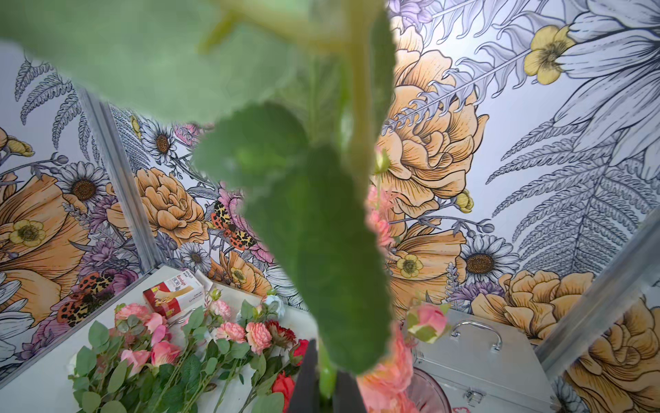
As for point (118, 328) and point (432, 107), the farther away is point (118, 328).
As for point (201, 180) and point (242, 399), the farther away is point (201, 180).
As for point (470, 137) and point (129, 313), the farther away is point (129, 313).
